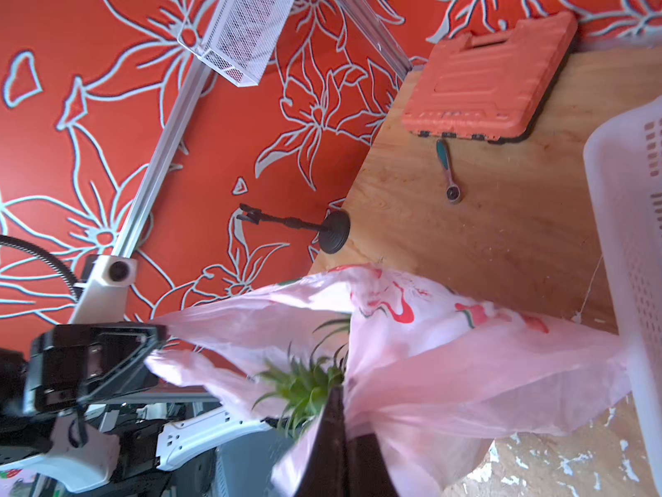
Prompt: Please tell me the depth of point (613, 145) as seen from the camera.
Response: I'd estimate 28.3 centimeters.

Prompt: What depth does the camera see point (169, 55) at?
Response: Close to 54.1 centimeters.

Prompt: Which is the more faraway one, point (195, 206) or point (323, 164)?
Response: I'd go with point (323, 164).

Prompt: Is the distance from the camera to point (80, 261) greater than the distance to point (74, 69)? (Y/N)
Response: Y

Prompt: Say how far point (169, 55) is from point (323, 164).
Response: It's about 39.3 centimeters.

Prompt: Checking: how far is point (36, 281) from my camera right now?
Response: Depth: 57.2 centimeters.

